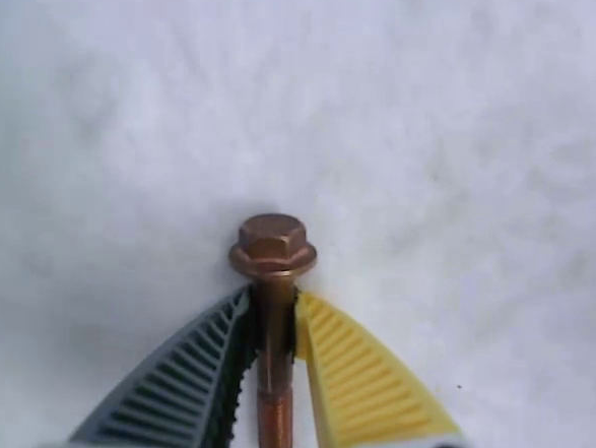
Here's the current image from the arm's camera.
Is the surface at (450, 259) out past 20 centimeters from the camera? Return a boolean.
false

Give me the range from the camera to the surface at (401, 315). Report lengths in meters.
0.117 meters

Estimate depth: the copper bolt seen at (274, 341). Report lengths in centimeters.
11.5 centimeters

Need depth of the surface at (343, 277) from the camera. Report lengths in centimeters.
11.4 centimeters

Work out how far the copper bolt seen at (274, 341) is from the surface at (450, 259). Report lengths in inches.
1.9 inches

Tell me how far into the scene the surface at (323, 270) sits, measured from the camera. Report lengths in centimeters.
11.3 centimeters

